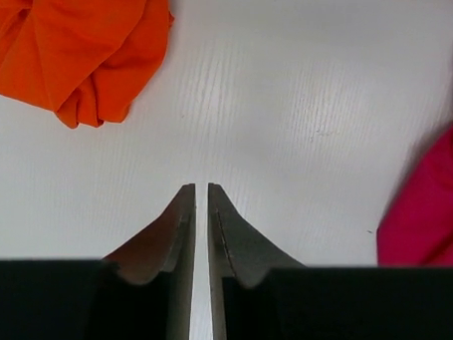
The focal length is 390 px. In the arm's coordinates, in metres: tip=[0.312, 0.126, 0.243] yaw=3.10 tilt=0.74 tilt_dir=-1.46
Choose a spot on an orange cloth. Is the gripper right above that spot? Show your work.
Orange cloth: pixel (70, 2)
Where the gripper would land: (235, 128)
Offset right in the picture: about -0.121 m
Offset up in the picture: about 0.103 m
Picture right, in the arm's axes = (cos(yaw), sin(yaw)) = (cos(3.10), sin(3.10)) = (-0.999, 0.042)
Picture up, in the arm's axes = (-sin(yaw), cos(yaw)) = (-0.042, -0.999)
Move = offset right * picture right + offset up * picture up = -0.121 * (-0.999, 0.042) + 0.103 * (-0.042, -0.999) = (0.117, -0.108) m
New position = tip + move = (0.312, 0.126) + (0.117, -0.108) = (0.429, 0.018) m
Distance to move = sqrt(0.117^2 + (-0.108)^2) = 0.159 m
Lined up (within 0.02 m)? 0.159 >= 0.02, so no
